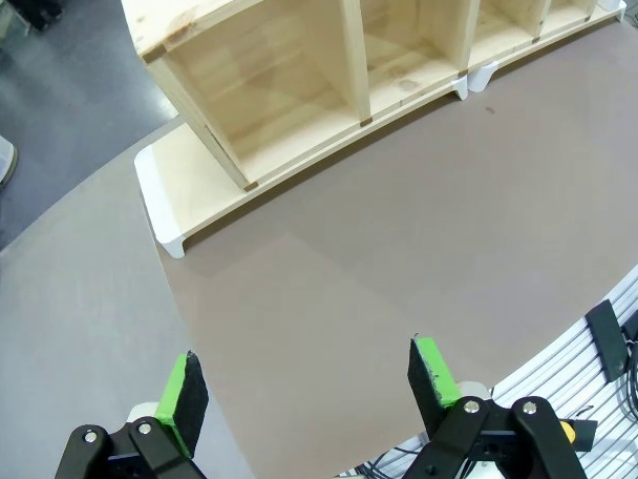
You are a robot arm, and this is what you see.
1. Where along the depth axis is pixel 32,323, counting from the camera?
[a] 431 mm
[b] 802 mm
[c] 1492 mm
c
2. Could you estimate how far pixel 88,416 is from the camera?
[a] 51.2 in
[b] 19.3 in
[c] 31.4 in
a
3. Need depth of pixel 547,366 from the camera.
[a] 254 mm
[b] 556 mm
b
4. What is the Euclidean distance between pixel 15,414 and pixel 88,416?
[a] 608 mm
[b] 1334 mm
a
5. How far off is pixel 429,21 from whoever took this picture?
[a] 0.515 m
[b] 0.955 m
a
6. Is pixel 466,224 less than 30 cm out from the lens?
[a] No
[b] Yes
a
